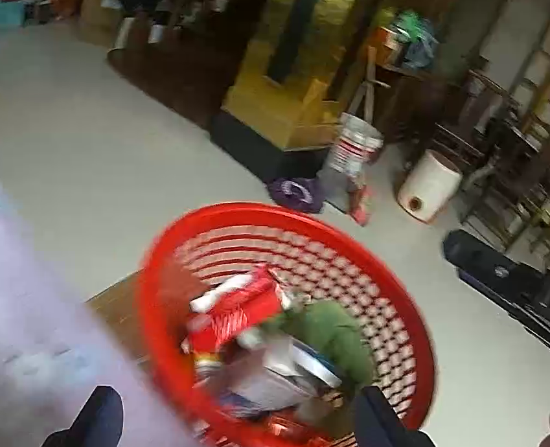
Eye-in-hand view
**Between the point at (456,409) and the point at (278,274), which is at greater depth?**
the point at (456,409)

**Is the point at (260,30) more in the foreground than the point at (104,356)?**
no

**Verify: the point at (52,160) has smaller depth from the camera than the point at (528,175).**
yes

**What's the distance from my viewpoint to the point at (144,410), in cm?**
approx. 18 centimetres

